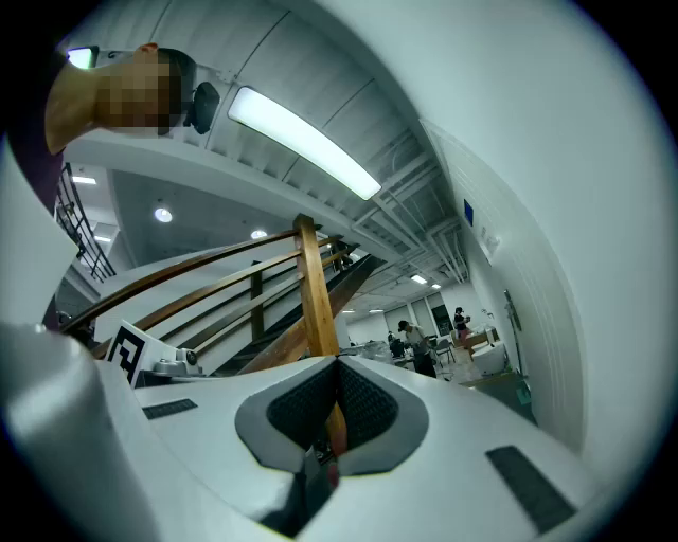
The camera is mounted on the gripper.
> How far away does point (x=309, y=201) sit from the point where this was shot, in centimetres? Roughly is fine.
152 cm
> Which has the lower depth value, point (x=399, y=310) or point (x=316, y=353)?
point (x=316, y=353)
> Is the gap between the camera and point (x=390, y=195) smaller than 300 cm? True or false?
true
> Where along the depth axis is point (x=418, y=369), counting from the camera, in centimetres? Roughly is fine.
257 cm
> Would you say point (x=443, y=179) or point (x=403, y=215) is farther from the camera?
point (x=403, y=215)
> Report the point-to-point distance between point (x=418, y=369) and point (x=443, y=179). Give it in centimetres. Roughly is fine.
305 cm
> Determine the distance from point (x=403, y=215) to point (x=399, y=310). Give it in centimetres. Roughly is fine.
384 cm
